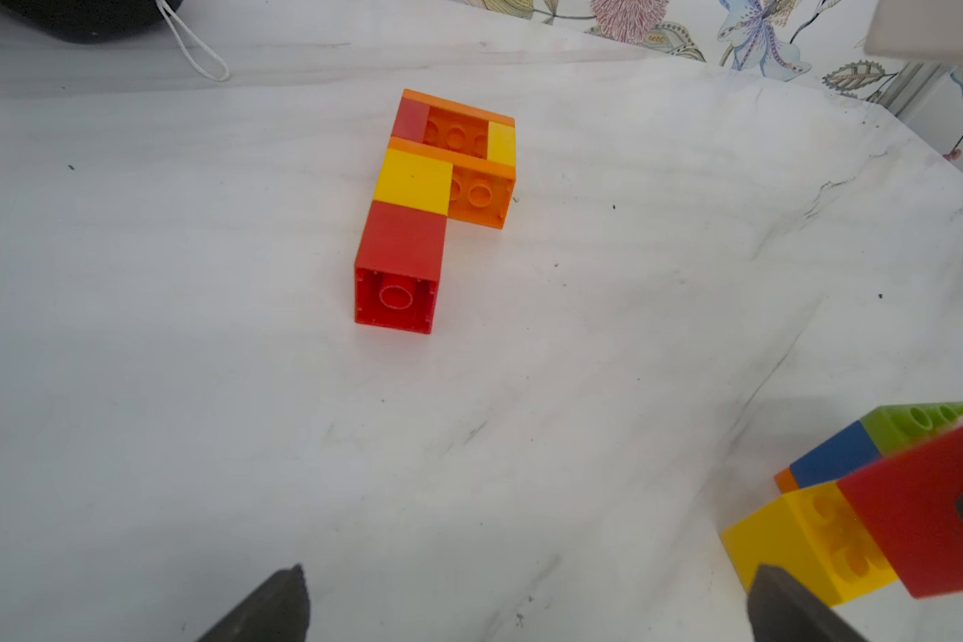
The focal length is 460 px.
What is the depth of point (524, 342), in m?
0.213
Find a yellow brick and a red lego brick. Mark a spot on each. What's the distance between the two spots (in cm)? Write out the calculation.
Yellow brick: at (415, 178), depth ≈ 21.1 cm
Red lego brick: at (401, 249), depth ≈ 18.1 cm
Offset across the image ≈ 3.5 cm
Depth offset = 21.1 − 18.1 = 3.0 cm
Straight-line distance = √(offset across the image² + depth offset²) = √(3.5² + 3.0²) = 4.6 cm
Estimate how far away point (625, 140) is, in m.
0.365
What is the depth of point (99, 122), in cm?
21.9
